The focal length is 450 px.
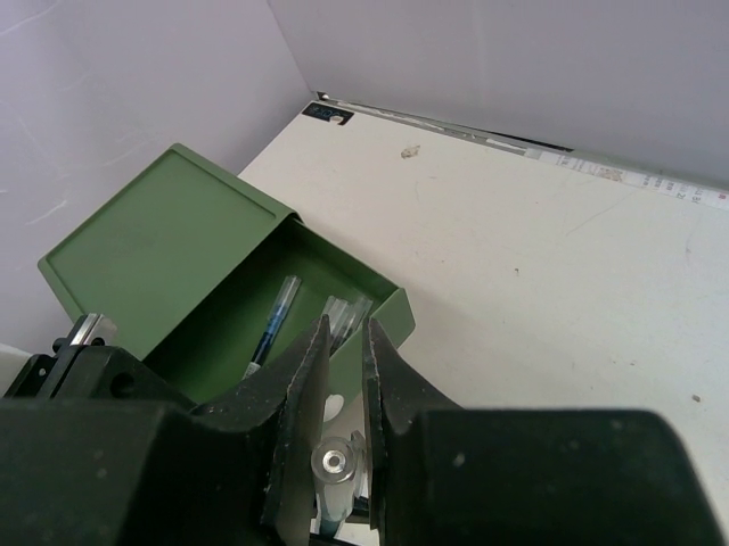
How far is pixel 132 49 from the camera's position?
61.4 cm

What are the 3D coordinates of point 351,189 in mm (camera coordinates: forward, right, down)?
(637, -19, -129)

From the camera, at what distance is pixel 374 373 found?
0.314 feet

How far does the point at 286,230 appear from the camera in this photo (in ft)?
1.28

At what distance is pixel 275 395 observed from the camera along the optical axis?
83mm

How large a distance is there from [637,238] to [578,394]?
0.613 feet

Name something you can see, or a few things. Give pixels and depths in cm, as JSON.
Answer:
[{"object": "blue pen", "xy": [275, 320], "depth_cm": 36.7}]

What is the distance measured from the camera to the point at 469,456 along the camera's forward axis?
0.03m

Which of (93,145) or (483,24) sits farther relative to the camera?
(93,145)

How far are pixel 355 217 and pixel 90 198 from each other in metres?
0.40

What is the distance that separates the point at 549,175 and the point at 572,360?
23.9 cm

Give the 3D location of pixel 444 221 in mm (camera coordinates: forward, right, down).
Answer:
(560, 100, -73)

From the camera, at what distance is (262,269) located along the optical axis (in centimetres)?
39.8

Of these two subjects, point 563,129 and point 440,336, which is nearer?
point 440,336

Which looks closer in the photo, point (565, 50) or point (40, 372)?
point (40, 372)

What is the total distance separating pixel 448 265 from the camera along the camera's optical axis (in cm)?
52.5

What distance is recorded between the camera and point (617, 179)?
1.709ft

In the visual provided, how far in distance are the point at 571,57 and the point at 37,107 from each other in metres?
0.66
